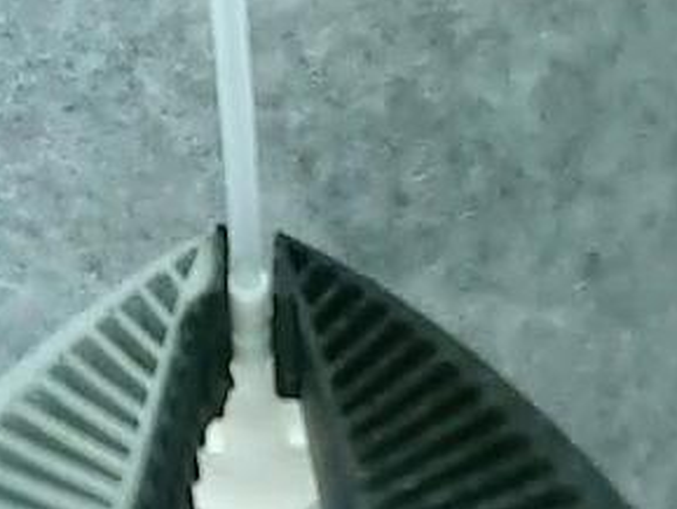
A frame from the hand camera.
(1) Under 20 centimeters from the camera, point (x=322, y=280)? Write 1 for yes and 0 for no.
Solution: 1
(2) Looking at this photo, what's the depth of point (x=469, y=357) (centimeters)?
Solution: 11.2 centimeters
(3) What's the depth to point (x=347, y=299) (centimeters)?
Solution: 12.3 centimeters
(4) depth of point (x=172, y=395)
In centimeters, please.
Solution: 10.8 centimeters
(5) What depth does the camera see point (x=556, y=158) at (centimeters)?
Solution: 16.8 centimeters
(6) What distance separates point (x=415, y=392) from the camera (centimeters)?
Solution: 10.7 centimeters
